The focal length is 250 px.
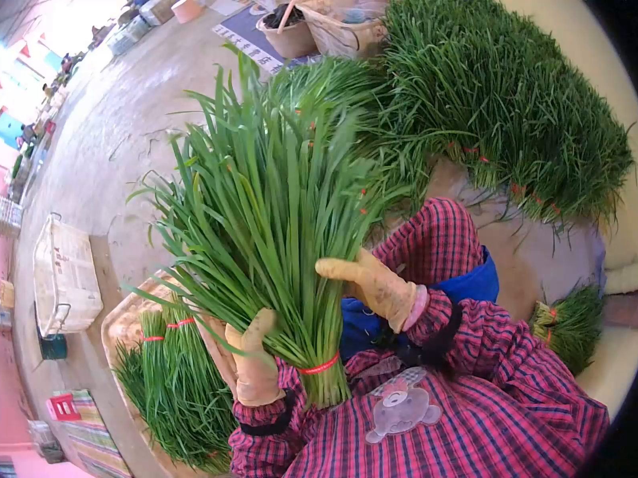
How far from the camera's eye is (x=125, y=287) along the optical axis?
97.3 cm

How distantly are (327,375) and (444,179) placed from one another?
754mm

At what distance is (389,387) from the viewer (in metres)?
0.262

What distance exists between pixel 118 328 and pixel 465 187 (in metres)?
1.348

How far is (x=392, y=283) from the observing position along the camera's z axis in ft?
0.907

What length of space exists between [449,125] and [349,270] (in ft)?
2.177

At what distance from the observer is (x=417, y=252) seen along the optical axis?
15.39 inches

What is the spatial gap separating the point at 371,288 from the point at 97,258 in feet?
5.155

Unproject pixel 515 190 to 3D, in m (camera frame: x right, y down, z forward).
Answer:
(0.733, -0.167, 0.675)

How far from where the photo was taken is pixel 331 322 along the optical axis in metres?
0.312

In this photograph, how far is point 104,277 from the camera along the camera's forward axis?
1.005 meters

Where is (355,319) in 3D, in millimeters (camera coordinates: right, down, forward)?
(71, 151, 444)

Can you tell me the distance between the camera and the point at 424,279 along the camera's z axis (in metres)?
0.385

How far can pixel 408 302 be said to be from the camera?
27.4cm

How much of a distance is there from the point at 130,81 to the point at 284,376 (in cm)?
288.5

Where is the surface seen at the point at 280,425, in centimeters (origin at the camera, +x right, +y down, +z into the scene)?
(-4.9, 29.4, 30.1)

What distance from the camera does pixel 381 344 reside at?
0.433m

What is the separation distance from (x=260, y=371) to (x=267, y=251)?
6.15 inches
